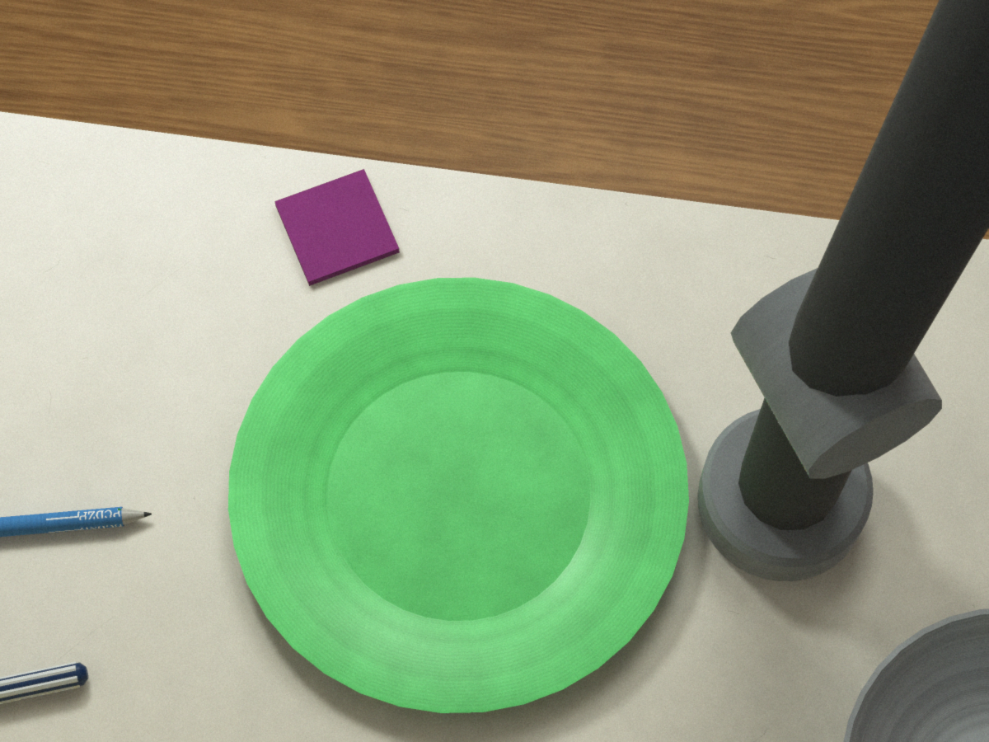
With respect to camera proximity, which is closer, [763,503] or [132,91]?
[763,503]

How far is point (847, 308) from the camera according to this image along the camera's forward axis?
898 millimetres

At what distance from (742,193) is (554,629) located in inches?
36.95

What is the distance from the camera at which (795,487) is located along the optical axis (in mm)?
1085

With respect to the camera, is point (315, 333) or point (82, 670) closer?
point (82, 670)

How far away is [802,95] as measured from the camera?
2052 millimetres

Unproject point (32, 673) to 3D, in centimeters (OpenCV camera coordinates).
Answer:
(-25.5, 16.7, 113.8)

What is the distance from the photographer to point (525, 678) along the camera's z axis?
3.728 ft

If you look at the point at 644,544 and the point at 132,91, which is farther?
the point at 132,91

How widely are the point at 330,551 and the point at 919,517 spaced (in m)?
0.338

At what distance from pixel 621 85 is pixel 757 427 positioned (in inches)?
40.40

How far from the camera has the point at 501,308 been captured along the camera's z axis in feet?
4.010

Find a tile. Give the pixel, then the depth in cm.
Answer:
[336,227], 125.1 cm

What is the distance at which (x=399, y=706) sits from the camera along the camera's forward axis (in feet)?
3.755

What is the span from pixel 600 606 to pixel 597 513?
5.7cm

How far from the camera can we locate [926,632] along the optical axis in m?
1.116

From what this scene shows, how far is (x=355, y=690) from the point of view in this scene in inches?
44.53

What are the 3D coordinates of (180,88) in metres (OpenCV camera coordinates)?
(-0.312, -0.280, 2.050)
